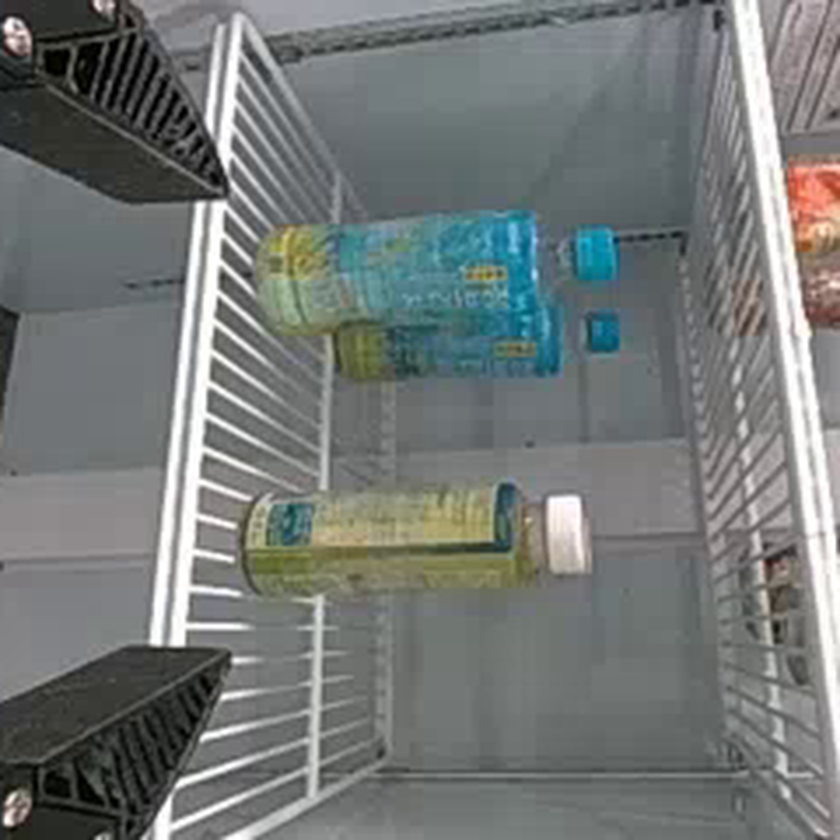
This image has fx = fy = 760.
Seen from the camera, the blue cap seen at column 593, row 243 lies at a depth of 434mm.
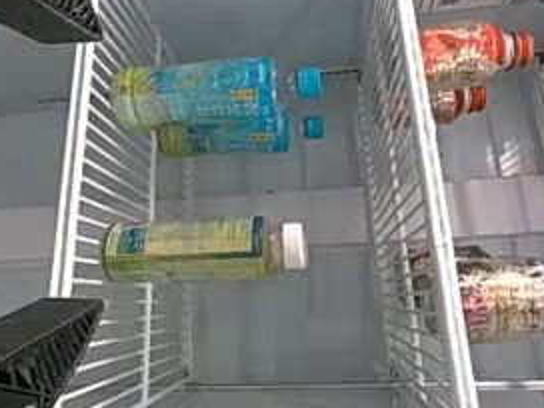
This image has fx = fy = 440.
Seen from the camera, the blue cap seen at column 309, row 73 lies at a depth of 426mm.
